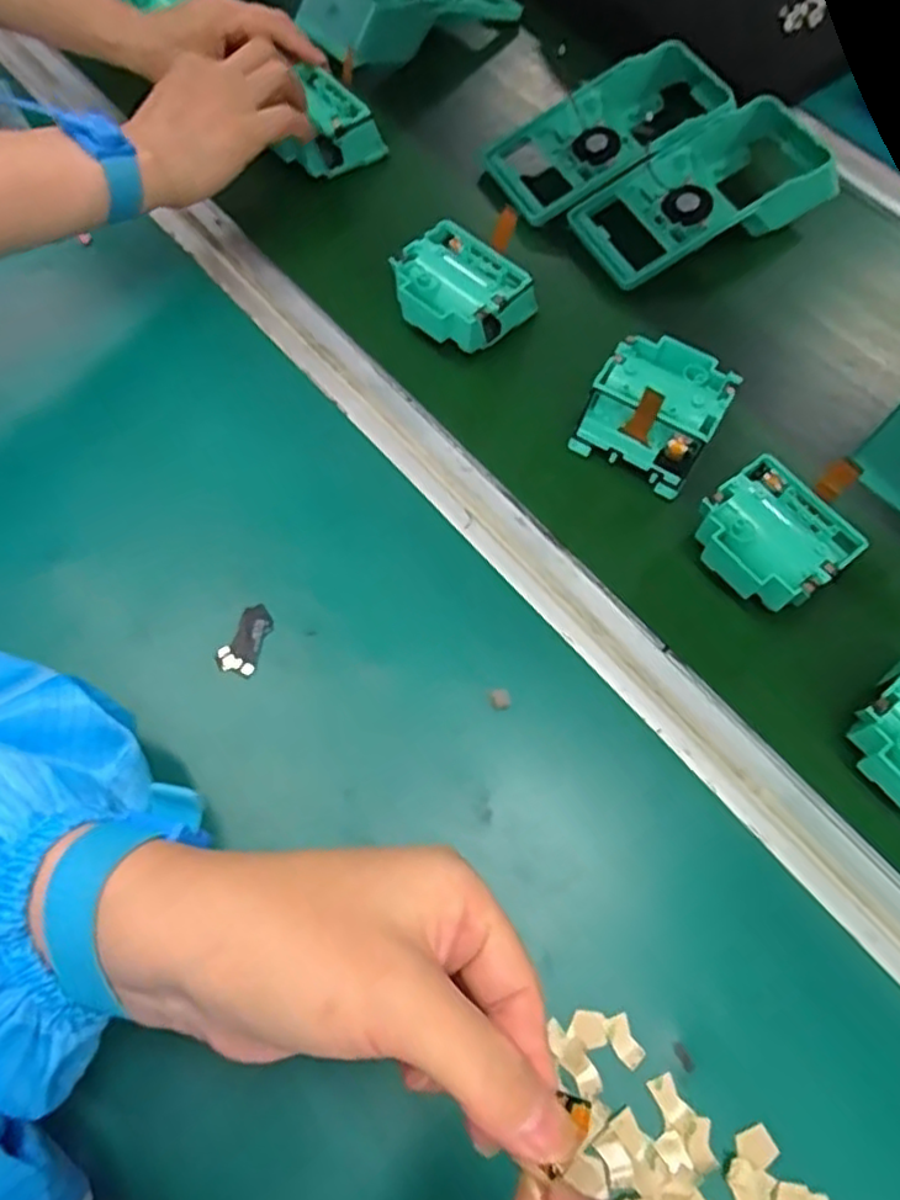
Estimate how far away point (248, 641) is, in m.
0.385
